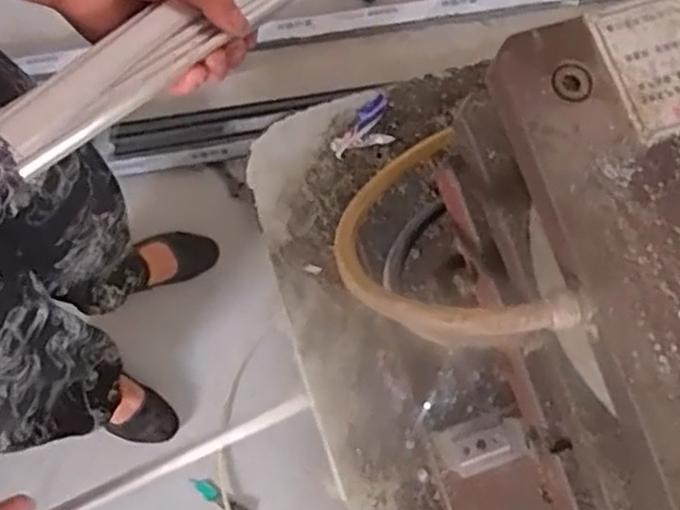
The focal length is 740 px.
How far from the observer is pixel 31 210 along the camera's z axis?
649mm

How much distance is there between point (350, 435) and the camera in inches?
20.83

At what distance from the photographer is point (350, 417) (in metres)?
0.530

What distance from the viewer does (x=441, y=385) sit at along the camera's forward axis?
0.495 meters

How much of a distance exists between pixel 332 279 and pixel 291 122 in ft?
0.422

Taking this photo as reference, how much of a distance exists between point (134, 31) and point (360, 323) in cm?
25.8

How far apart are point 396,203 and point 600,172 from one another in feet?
0.766

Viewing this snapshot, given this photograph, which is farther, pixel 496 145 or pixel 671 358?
pixel 496 145

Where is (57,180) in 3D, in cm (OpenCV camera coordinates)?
(-26.6, -7.0, 68.3)

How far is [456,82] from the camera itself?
593 millimetres

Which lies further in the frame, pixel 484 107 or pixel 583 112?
pixel 484 107

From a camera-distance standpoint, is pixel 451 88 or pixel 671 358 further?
pixel 451 88

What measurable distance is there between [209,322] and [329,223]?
94.4 cm

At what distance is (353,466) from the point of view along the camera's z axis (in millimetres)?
527

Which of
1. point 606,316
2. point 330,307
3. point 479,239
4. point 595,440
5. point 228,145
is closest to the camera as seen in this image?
point 606,316

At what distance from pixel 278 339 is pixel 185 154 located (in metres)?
0.401

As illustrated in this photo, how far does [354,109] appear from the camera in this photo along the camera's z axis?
585 millimetres

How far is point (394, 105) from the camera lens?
0.586 metres

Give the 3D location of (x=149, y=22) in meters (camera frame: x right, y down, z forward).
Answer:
(-0.122, -0.148, 0.460)

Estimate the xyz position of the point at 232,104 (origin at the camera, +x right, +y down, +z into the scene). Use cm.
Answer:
(-21.4, -29.9, 145.0)

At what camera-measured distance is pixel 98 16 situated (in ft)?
1.478

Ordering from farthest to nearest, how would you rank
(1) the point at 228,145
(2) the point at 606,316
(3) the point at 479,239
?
(1) the point at 228,145, (3) the point at 479,239, (2) the point at 606,316

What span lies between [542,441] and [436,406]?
4.65 inches
